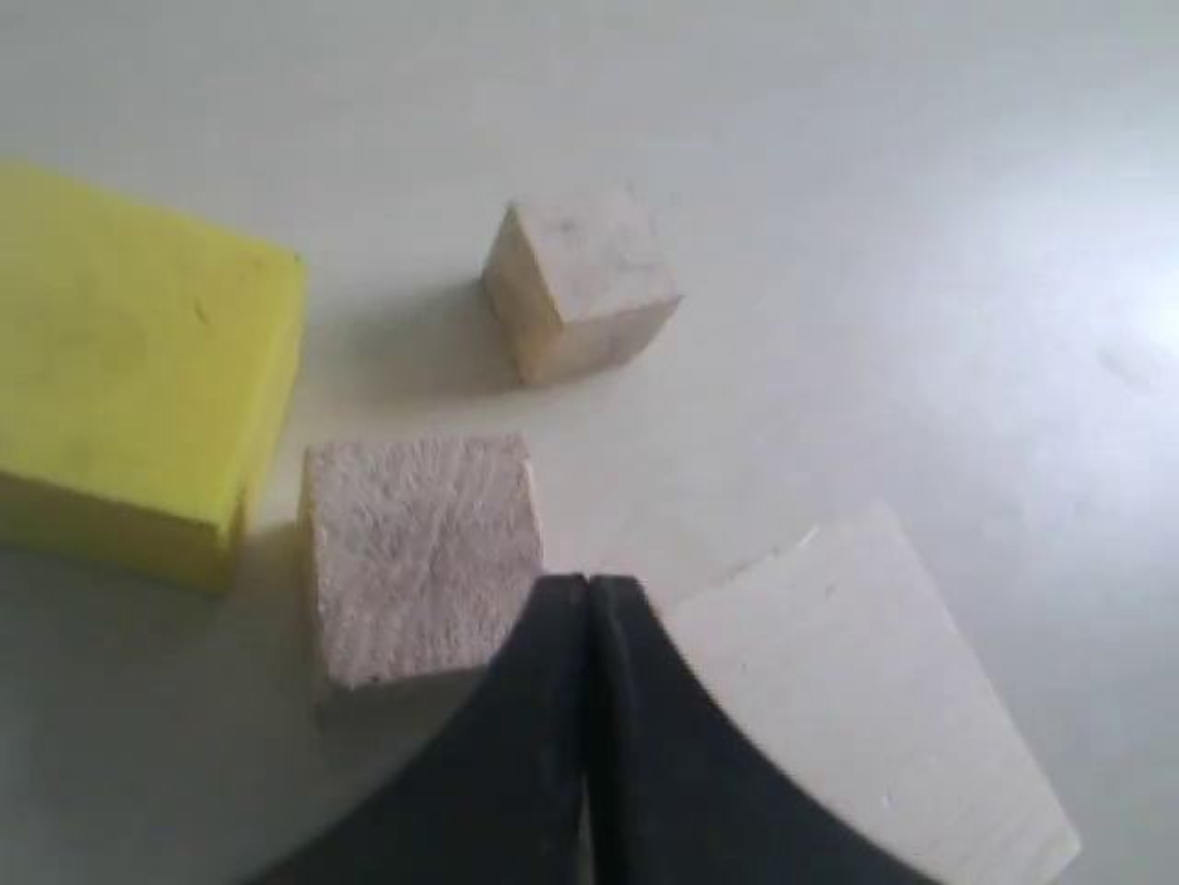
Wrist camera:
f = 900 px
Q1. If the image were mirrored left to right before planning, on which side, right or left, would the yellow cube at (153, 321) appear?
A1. right

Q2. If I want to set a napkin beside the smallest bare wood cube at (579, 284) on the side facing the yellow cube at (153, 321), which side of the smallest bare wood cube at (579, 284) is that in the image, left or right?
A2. left

